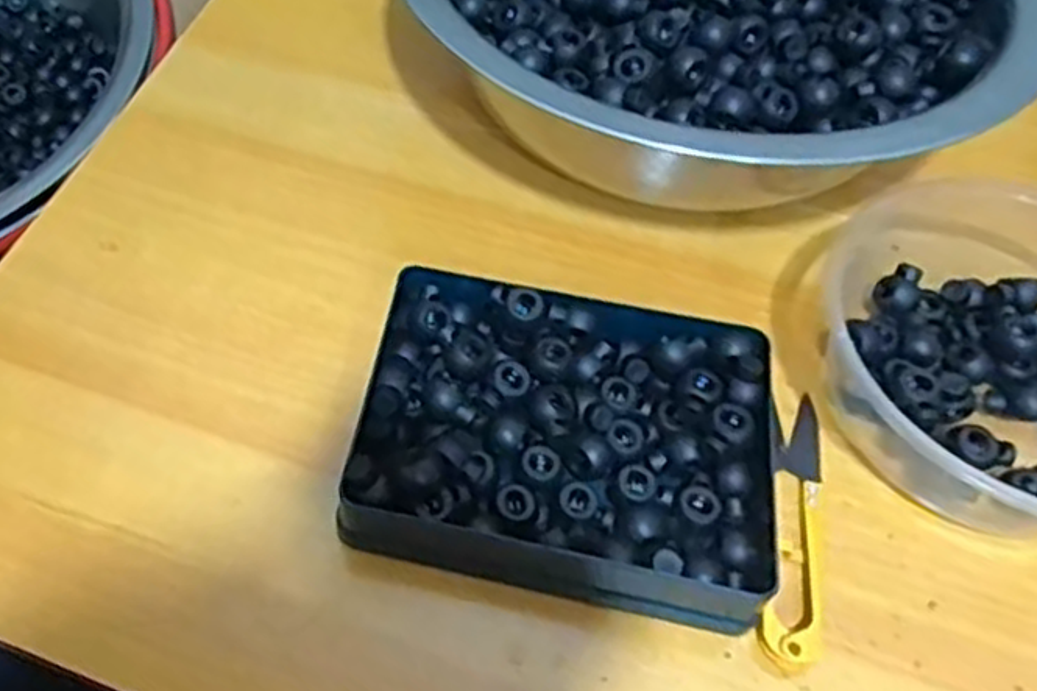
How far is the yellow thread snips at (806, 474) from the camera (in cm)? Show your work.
Edge pixels: (807, 394), (787, 673)
Actual size ~ 10.1 cm
Size in pixels = sqrt((807 - 787)**2 + (673 - 394)**2) = 280 px
Focal length ~ 930 px
Distance from the camera = focal length * actual size / size in pixels = 930 * 10.1 / 280 = 33.5 cm
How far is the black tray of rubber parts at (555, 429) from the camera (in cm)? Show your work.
Edge pixels: (364, 395), (774, 488)
Actual size ~ 15.6 cm
Size in pixels = sqrt((774 - 364)**2 + (488 - 395)**2) = 420 px
Distance from the camera = focal length * actual size / size in pixels = 930 * 15.6 / 420 = 34.5 cm
